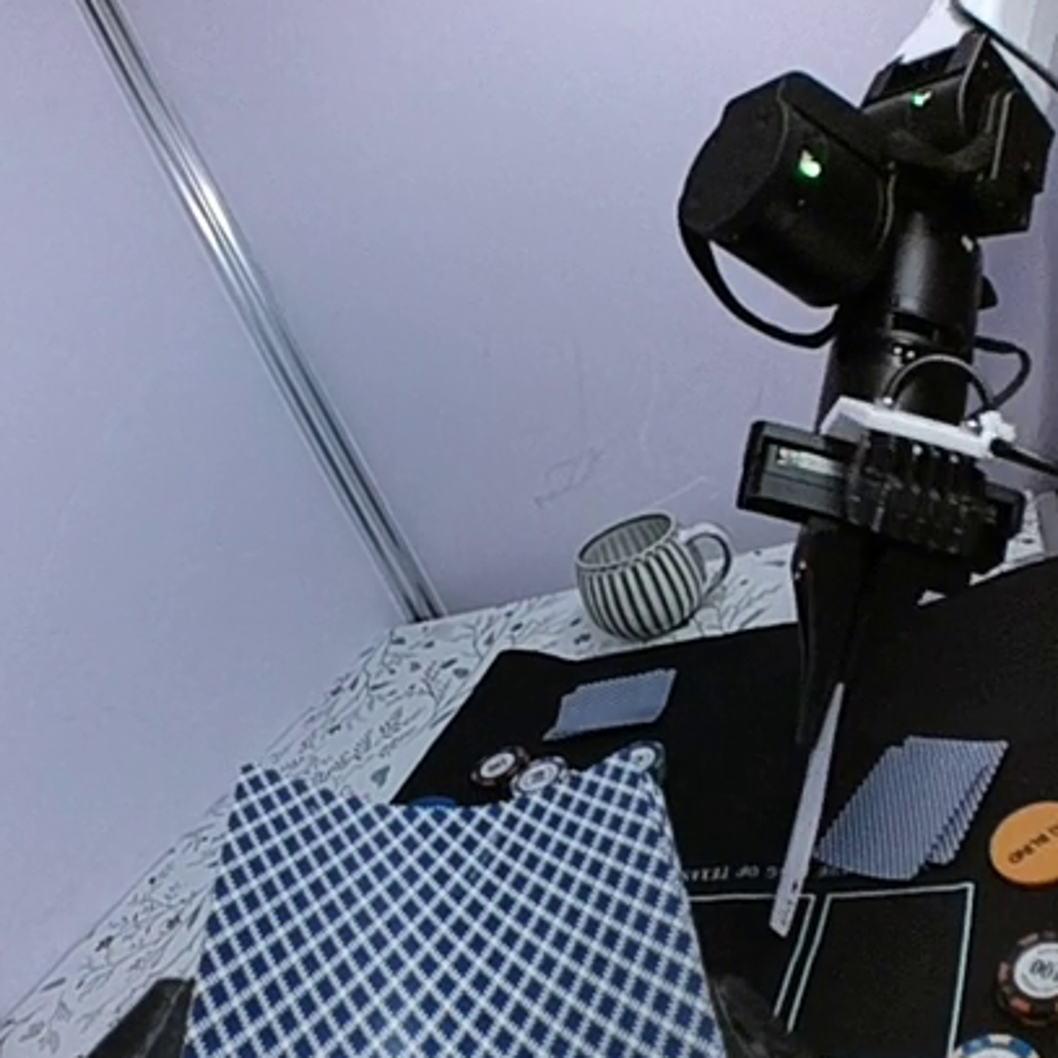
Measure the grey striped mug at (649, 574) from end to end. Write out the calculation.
True span ≈ 12.9 cm
Edges: (583, 601), (730, 543)
Span in pixels = √((730 − 583)² + (601 − 543)²) = 158 px
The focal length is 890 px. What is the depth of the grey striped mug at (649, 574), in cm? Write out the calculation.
Distance from the camera = focal length × true span ÷ span in pixels = 890 × 12.9 ÷ 158 = 72.7 cm
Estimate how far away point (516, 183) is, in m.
0.75
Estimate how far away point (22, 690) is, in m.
0.69
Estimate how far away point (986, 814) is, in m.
0.35
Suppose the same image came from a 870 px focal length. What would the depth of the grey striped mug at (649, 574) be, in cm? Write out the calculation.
Distance from the camera = focal length × true span ÷ span in pixels = 870 × 12.9 ÷ 158 = 71.0 cm
